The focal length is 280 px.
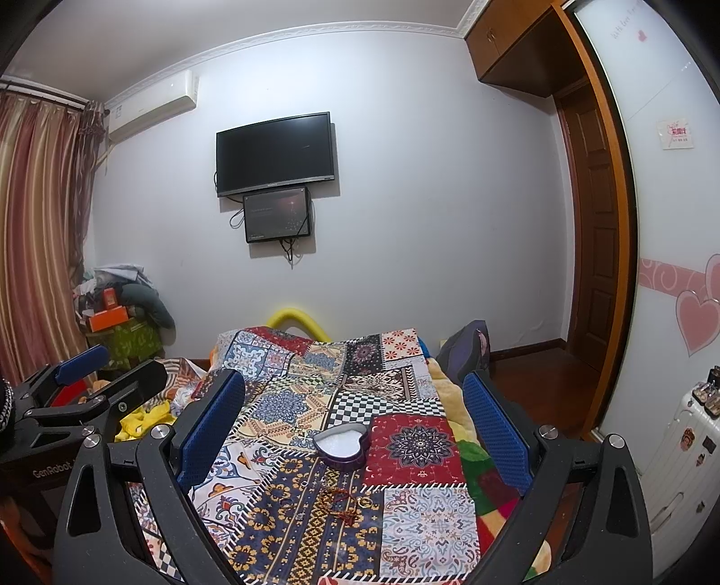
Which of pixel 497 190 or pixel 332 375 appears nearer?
pixel 332 375

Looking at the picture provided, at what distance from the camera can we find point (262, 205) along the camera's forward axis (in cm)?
149.0

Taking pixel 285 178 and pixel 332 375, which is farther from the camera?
pixel 285 178

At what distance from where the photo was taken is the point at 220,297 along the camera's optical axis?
5.508 ft

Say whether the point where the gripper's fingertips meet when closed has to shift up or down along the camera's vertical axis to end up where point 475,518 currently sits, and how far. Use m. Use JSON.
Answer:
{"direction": "down", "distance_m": 0.251}

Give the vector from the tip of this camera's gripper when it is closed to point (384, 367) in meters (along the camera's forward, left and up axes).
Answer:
(0.743, -0.106, -0.189)

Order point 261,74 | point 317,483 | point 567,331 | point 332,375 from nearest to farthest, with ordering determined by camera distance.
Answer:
point 317,483
point 332,375
point 261,74
point 567,331

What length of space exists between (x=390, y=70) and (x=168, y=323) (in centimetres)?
230.6

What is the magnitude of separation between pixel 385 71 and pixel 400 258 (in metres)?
1.278

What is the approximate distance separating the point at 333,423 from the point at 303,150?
1452 millimetres

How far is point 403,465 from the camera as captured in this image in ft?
1.252

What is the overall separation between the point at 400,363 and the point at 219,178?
4.788 ft

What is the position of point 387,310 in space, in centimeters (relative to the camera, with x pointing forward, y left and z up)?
(171.2, -22.7, -7.6)

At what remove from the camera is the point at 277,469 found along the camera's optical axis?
1.314 ft

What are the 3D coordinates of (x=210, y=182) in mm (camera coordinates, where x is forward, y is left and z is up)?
(1517, 906, 745)

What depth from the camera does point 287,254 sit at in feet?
5.348

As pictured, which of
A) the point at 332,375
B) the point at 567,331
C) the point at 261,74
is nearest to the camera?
the point at 332,375

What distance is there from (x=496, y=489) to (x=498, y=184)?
179.1 cm

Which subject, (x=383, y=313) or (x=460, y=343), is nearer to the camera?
(x=460, y=343)

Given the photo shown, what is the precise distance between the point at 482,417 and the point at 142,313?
199.3 centimetres

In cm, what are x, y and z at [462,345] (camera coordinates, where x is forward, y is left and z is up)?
(153.7, -66.2, -28.3)

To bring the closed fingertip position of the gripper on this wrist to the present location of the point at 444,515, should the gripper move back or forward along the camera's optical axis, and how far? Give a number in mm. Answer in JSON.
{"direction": "forward", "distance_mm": 130}

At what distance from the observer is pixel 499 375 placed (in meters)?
1.636

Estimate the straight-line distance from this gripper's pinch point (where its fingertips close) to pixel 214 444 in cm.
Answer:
7.1

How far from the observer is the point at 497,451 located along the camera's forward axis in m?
0.083

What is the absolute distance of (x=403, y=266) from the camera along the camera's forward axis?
5.425 ft

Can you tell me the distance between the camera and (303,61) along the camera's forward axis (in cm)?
134.0
